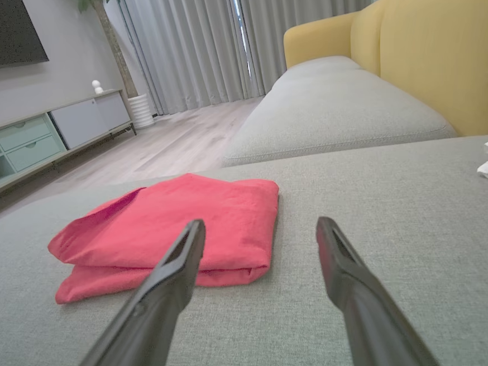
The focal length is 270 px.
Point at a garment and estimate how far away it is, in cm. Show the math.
Pixel: (115, 242)
Edge pixels: (48, 246), (274, 223)
Size in the image = √((274 − 48)² + (246 − 223)²) = 227 px
Actual size ≈ 22.2 cm
Distance from the camera = focal length × actual size / size in the image = 270 × 22.2 / 227 = 26.4 cm
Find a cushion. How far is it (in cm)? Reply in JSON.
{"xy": [331, 109], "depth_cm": 72.1}
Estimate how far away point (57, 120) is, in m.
2.09
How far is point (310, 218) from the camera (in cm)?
28.1
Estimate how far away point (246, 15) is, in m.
3.16
